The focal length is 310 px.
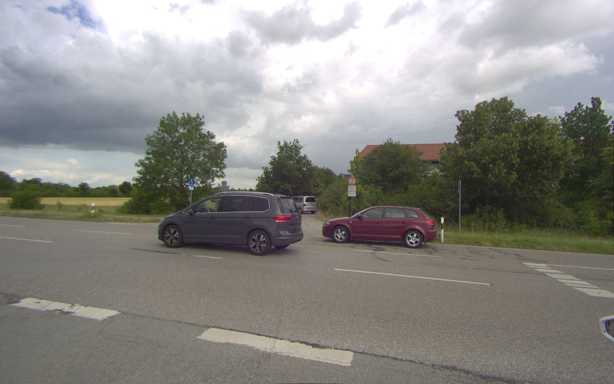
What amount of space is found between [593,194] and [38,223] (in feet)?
106

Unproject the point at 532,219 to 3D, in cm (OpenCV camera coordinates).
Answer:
(1559, 171, 2202)

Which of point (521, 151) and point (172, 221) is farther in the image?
point (521, 151)

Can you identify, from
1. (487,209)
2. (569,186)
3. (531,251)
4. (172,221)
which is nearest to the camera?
(172,221)

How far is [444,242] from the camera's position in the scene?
10554mm

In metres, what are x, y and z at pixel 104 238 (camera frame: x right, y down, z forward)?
(-6.73, 1.39, 10.33)

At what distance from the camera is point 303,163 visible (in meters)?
39.9

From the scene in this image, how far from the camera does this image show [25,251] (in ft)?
24.8

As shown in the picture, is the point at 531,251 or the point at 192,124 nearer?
the point at 531,251

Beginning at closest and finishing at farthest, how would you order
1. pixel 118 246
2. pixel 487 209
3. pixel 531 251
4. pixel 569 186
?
pixel 118 246 → pixel 531 251 → pixel 487 209 → pixel 569 186

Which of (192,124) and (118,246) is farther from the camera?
(192,124)

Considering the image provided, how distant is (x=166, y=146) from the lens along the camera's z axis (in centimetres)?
2681

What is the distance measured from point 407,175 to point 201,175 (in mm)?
17991

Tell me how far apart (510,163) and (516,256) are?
11.4 m

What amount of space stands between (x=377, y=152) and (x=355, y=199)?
9.93 meters

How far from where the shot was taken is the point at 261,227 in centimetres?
859

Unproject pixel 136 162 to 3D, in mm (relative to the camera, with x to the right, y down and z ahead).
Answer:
(-13851, -2472, 25213)

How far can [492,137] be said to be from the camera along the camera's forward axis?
1882 centimetres

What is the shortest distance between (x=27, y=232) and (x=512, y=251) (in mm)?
16435

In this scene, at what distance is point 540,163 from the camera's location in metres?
18.5

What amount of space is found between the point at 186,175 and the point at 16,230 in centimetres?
1446

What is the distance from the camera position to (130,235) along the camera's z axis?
11.2m

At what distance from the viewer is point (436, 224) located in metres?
10.7
